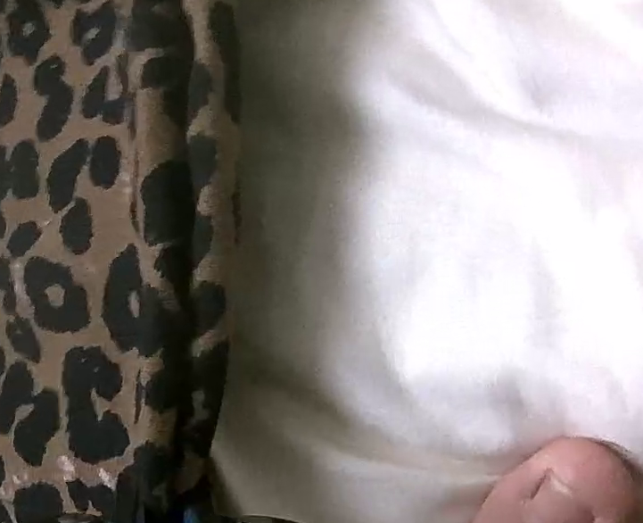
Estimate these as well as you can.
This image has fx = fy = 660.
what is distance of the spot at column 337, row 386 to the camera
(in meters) 0.141 meters.
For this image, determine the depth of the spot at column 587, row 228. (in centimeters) 11.6 centimeters.
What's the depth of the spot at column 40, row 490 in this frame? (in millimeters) 172 millimeters.
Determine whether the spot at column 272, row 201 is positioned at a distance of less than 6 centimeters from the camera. Nope.
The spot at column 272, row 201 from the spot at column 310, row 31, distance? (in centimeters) 4.1 centimeters.
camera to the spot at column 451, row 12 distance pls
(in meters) 0.131 meters.
